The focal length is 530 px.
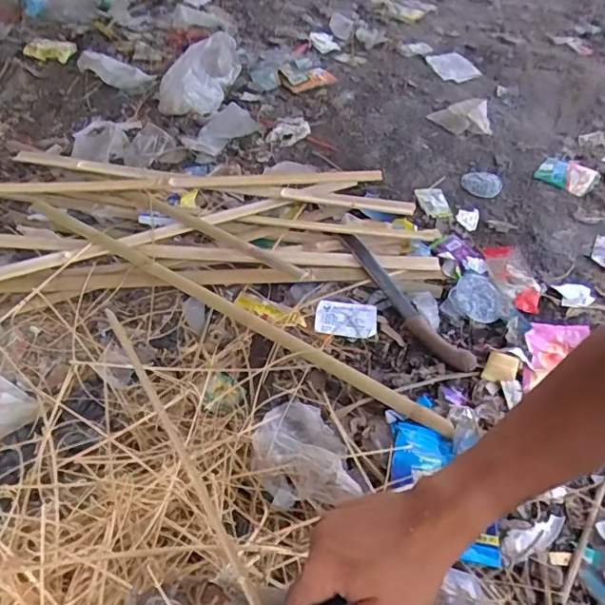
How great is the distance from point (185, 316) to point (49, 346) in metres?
0.228

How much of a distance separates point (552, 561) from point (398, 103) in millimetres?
1054

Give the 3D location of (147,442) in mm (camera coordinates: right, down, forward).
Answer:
(-212, 192, 730)

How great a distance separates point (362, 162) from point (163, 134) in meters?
0.463

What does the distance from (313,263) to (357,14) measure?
1089 millimetres

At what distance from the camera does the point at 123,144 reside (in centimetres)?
124.1

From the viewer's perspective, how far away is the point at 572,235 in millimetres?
1077

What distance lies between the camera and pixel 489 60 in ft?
4.760

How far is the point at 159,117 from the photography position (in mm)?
1324

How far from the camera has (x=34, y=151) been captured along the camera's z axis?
4.046 ft

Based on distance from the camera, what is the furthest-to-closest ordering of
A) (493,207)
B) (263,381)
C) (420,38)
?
(420,38), (493,207), (263,381)

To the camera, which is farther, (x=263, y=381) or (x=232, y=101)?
(x=232, y=101)

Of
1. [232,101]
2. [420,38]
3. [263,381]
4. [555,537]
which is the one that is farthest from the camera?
[420,38]

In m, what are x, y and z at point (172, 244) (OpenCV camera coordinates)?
(-0.251, -0.111, 1.030)

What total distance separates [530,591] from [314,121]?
41.72 inches

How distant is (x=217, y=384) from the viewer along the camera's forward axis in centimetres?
84.1

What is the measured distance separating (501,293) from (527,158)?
0.444m

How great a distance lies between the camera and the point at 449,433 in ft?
2.580

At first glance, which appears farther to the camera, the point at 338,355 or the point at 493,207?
the point at 493,207

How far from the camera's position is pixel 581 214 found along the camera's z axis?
3.651 ft

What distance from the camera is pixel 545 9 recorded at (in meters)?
1.715

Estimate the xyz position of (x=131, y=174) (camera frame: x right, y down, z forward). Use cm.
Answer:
(-36.9, -27.6, 114.9)

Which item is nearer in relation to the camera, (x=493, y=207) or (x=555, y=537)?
(x=555, y=537)
